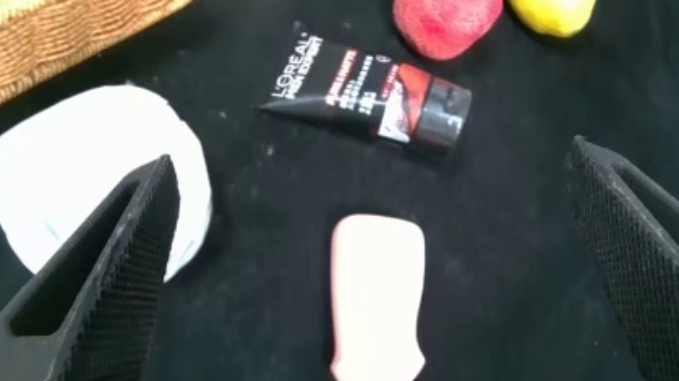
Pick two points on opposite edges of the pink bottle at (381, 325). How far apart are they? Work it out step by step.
Actual span ≈ 4.7 cm
Opposite edges: (333, 325), (417, 325)
Span in the image = 417 − 333 = 84 px
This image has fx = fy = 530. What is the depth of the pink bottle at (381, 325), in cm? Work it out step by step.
Depth = focal length × actual span ÷ span in the image = 530 × 4.7 ÷ 84 = 29.7 cm
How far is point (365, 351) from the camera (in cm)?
27.1
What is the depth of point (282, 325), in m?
0.289
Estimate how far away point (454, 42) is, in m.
0.357
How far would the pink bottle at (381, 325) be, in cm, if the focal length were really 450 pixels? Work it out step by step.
Depth = focal length × actual span ÷ span in the image = 450 × 4.7 ÷ 84 = 25.2 cm
